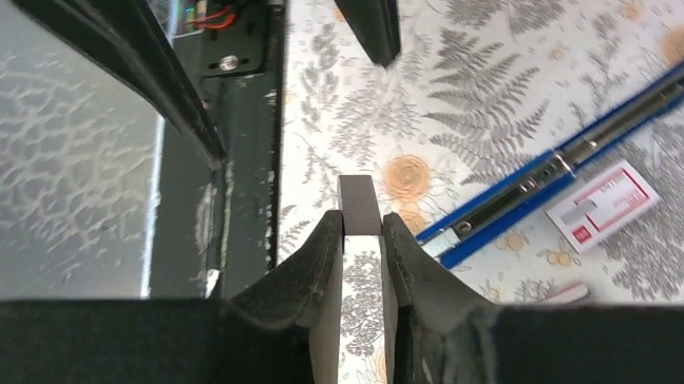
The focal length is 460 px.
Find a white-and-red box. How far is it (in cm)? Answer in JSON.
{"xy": [614, 196], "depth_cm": 32.6}
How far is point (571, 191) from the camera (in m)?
0.340
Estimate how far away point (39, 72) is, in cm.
51.6
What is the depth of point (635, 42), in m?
0.357
